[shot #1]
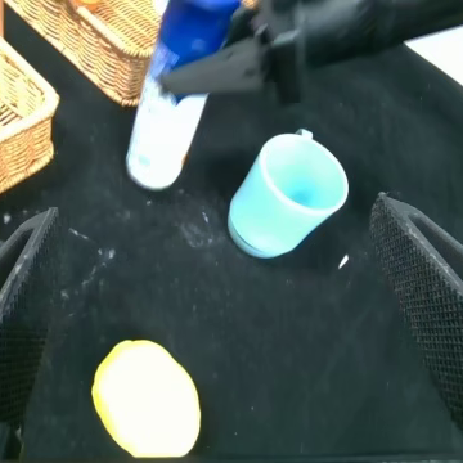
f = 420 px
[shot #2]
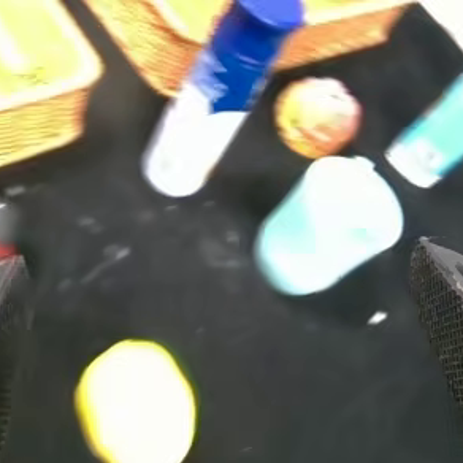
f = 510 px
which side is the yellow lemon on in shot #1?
Left
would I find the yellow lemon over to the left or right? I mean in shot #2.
Left
